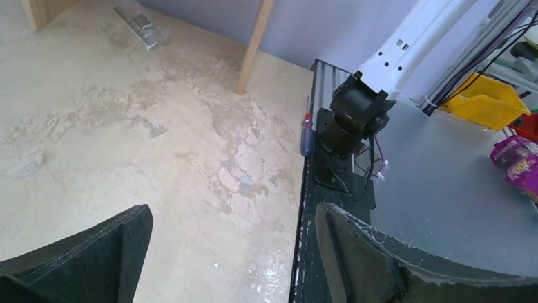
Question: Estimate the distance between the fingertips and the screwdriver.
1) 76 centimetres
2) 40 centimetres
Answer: 2)

